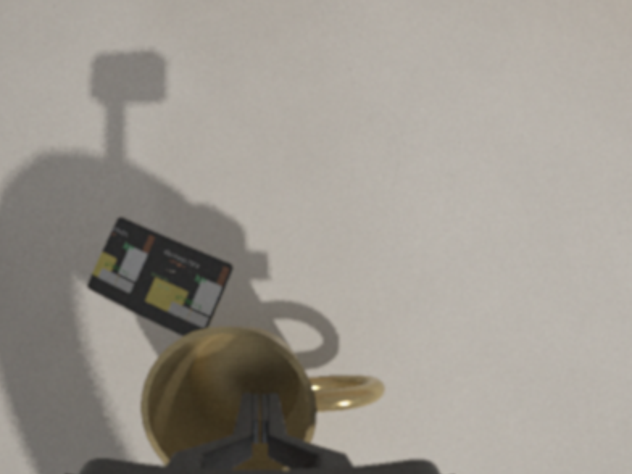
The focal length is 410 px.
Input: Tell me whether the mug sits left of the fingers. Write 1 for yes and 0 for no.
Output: 1
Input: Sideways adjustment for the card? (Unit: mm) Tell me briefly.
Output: Looks like 63 mm to the left.
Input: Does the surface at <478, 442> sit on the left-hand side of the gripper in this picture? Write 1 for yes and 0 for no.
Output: 0
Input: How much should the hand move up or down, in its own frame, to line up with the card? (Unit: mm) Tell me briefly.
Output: Roughly 17 mm up.
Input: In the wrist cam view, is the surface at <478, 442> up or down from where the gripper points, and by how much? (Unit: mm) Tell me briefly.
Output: About 88 mm down.
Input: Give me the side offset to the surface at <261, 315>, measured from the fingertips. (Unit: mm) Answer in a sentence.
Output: That's 1 mm to the right.
